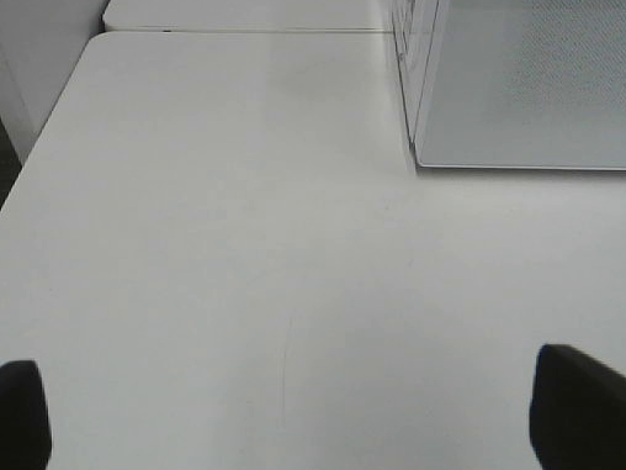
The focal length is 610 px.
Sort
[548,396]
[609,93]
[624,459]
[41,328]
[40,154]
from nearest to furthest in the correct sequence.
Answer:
[624,459], [548,396], [41,328], [609,93], [40,154]

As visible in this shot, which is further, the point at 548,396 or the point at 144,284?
the point at 144,284

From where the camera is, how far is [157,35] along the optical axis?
686 millimetres

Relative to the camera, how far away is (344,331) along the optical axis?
0.426 meters

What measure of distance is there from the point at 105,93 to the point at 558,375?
58.5 centimetres

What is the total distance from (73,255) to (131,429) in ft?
0.518

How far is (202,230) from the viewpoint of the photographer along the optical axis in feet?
1.600

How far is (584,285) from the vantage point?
459 mm

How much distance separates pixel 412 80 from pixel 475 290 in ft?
0.661

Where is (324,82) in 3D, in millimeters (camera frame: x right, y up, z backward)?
(12, 158, -631)

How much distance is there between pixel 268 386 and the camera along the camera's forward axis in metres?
0.395

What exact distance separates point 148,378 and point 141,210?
0.158 meters

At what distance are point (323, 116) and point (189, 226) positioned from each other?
0.185 metres

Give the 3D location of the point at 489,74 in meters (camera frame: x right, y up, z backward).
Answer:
(0.132, 0.120, -0.463)

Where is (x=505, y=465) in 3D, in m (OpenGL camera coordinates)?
(0.112, -0.135, -0.365)

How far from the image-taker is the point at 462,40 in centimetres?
44.2

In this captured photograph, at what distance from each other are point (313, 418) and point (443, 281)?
0.480 feet

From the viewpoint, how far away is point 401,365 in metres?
0.408

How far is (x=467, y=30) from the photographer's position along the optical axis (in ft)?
1.433

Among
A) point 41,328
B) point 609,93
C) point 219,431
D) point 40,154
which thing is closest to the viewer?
point 219,431

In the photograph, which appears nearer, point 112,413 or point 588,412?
point 588,412

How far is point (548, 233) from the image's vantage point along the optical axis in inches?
19.42

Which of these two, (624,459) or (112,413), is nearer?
(624,459)
